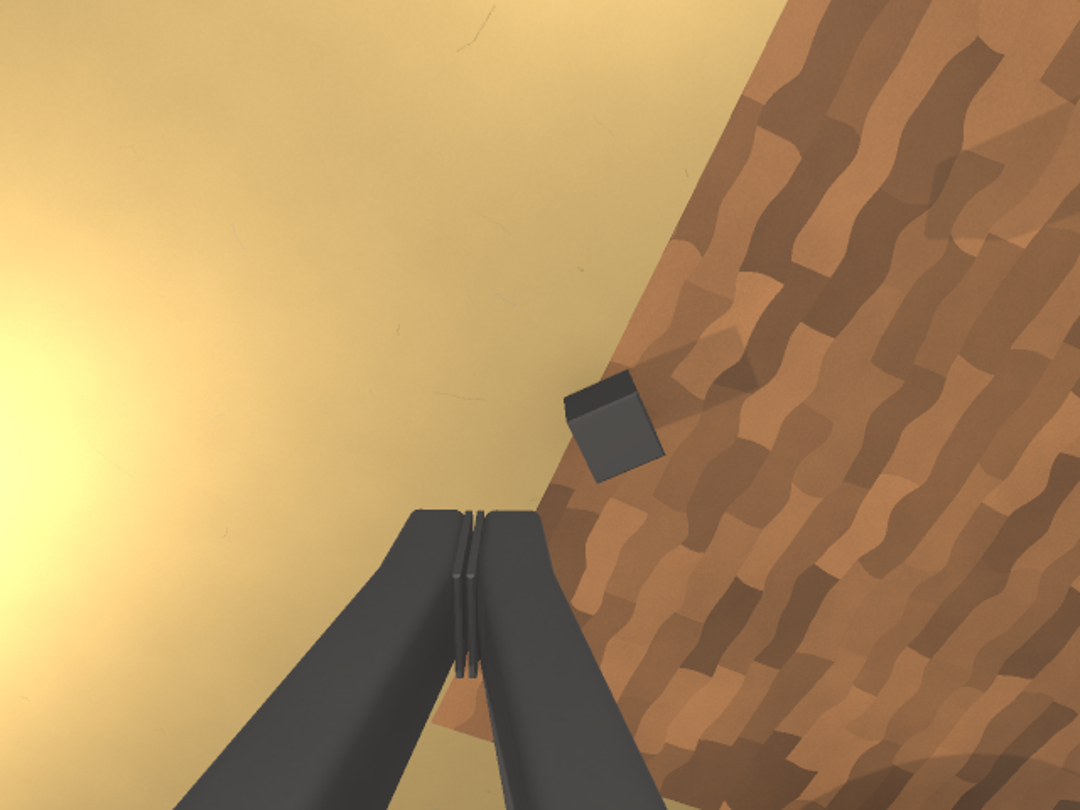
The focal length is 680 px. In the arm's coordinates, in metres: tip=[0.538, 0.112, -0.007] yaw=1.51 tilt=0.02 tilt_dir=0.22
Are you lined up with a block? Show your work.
Block: at (611, 427)
Where the gripper would land: (498, 397)
Offset right in the image ≈ 0.031 m
Offset up in the image ≈ -0.001 m
Image right, in the arm's axes = (cos(yaw), sin(yaw)) = (cos(1.51), sin(1.51)) = (0.061, 0.998)
Image up, in the arm's axes = (-sin(yaw), cos(yaw)) = (-0.998, 0.061)
Move = offset right × image right + offset up × image up = 0.031 × (0.061, 0.998) + (-0.001) × (-0.998, 0.061) = (0.003, 0.031) m
New position = tip + move = (0.538, 0.112) + (0.003, 0.031) = (0.541, 0.143) m
Length of the move = √(0.003² + 0.031²) = 0.031 m
Lined up (within 0.02 m)? 0.031 ≥ 0.02, so no
